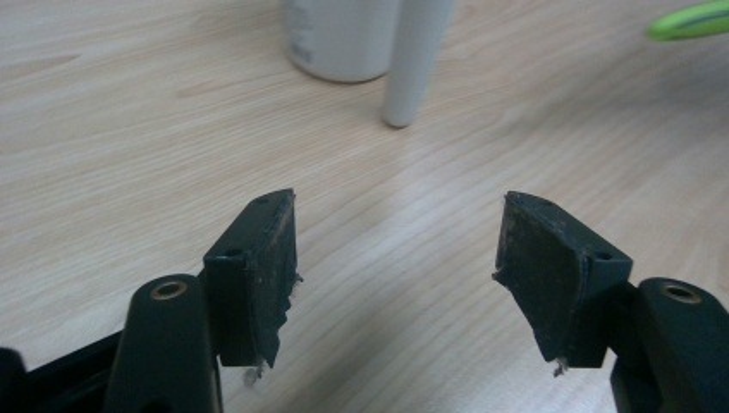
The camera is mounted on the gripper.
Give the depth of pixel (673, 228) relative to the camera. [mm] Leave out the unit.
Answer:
181
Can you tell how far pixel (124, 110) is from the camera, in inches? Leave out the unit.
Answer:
7.2
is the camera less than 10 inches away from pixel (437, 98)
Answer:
yes
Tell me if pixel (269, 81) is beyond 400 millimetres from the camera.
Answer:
no
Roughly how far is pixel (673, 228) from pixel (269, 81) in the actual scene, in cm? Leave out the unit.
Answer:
21.9
